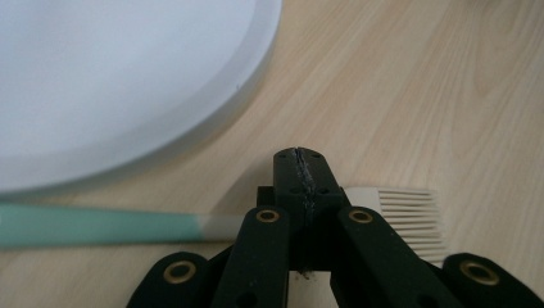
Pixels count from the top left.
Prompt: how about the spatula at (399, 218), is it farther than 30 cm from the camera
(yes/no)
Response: no

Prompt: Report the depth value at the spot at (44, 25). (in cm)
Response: Looks like 11.6 cm.

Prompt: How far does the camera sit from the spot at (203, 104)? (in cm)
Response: Estimated at 11.1 cm.

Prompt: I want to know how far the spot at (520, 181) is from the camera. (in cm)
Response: The spot at (520, 181) sits about 12.9 cm away.

